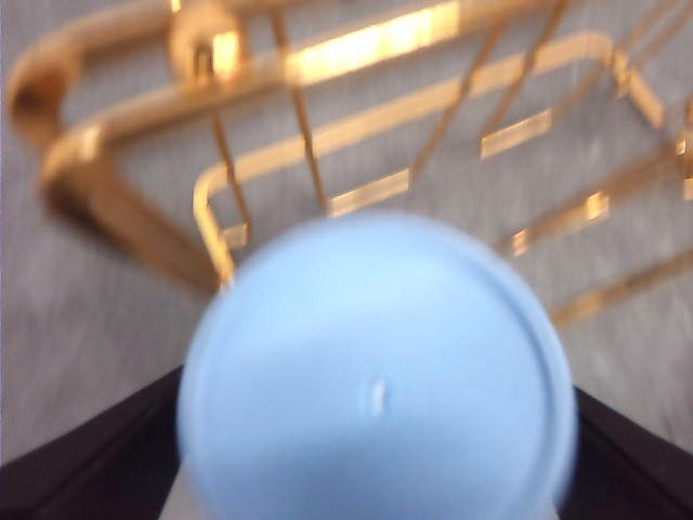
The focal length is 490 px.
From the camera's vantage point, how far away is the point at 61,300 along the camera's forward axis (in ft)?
0.717

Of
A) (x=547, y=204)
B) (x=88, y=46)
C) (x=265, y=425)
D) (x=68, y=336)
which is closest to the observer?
(x=265, y=425)

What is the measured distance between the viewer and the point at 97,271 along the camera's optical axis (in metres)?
0.222

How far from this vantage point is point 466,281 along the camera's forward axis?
0.264 feet

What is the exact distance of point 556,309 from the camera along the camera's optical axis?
229 millimetres

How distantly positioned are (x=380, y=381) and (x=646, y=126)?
9.55 inches

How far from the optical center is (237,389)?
0.076m

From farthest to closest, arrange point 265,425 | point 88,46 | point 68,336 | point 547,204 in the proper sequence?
point 547,204 → point 68,336 → point 88,46 → point 265,425

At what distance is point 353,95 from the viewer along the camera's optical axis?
0.807 feet

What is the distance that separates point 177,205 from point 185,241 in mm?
94

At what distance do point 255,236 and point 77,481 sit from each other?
6.20 inches

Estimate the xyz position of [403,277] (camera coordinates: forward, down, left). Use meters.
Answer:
(0.080, 0.003, -0.007)

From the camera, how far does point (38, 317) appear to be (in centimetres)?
21.6

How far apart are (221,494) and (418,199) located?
0.599 feet

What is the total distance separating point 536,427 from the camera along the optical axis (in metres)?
0.075

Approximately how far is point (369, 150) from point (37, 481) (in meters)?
0.195

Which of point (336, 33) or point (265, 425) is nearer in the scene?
point (265, 425)

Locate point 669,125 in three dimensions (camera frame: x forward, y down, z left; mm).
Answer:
(253, -69, -158)

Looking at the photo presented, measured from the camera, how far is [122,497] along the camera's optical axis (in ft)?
0.294

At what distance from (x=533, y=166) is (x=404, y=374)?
0.195 metres

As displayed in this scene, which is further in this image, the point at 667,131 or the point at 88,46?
the point at 667,131

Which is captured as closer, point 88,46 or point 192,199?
point 88,46

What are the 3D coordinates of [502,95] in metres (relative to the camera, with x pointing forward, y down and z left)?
(0.251, -0.083, -0.072)
